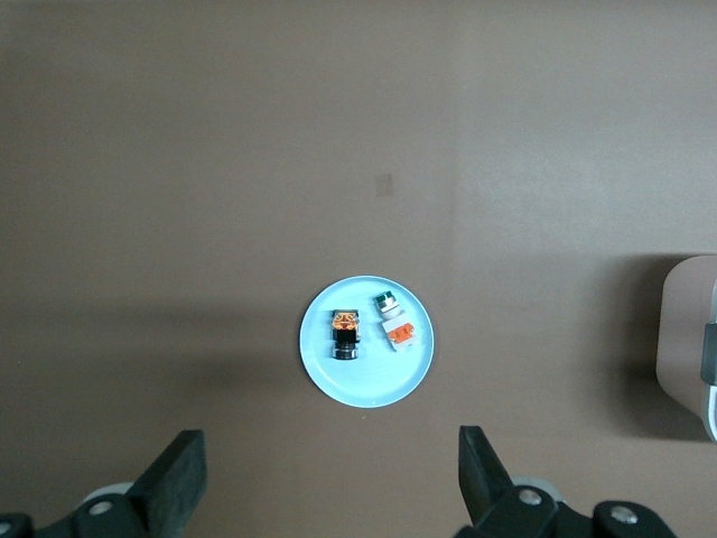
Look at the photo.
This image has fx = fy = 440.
the point at (475, 476) observed depth: 0.125 m
the point at (456, 381) depth value: 0.607 m
the point at (106, 100) distance from viewpoint: 0.603 m
the point at (85, 474) observed depth: 0.647 m
depth of the point at (640, 211): 0.576 m
3D distance between the point at (640, 211) and the point at (456, 381): 0.337 m
the point at (659, 473) depth value: 0.600 m
